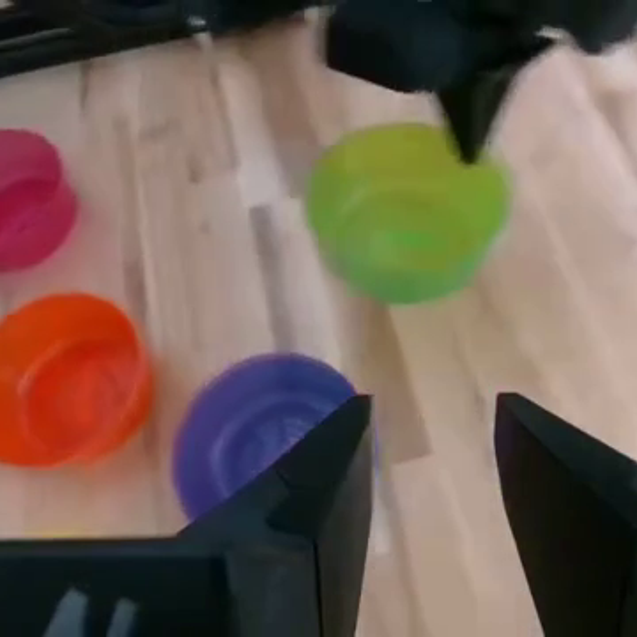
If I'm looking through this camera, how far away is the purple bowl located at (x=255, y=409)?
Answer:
approx. 380mm
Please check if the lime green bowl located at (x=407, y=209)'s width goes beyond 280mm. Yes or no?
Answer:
no
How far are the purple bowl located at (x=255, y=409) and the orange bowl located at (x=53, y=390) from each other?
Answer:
approx. 154mm
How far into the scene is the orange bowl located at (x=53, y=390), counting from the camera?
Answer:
approx. 408mm
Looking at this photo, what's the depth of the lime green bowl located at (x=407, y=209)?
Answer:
approx. 367mm
